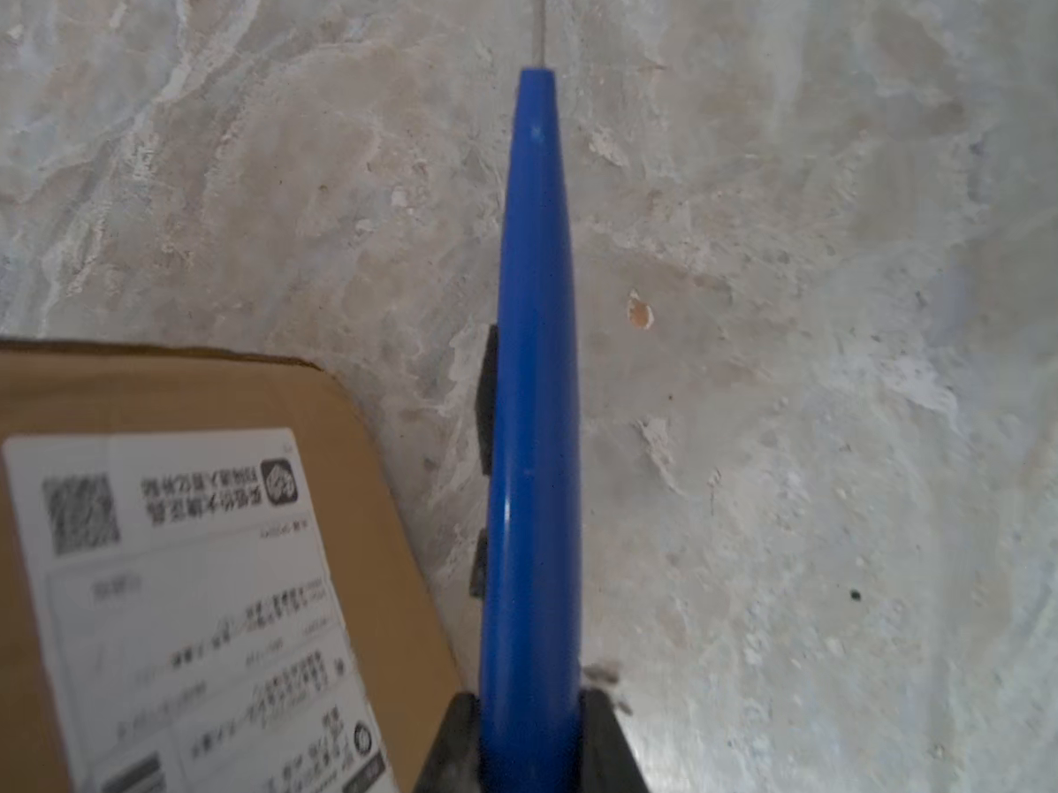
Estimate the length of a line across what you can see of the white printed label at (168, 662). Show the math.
Real size ≈ 6.9 cm
Edge pixels: (52, 690), (345, 621)
Size in the image = sqrt((345 - 52)^2 + (690 - 621)^2) = 301 px
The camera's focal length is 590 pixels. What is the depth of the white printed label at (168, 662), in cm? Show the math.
Depth = focal length * real size / size in the image = 590 * 6.9 / 301 = 13.5 cm
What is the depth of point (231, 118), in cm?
23.0
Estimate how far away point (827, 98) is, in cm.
17.8
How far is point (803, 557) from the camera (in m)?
0.18
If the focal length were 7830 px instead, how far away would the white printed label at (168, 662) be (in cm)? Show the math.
Depth = focal length * real size / size in the image = 7830 * 6.9 / 301 = 179.5 cm
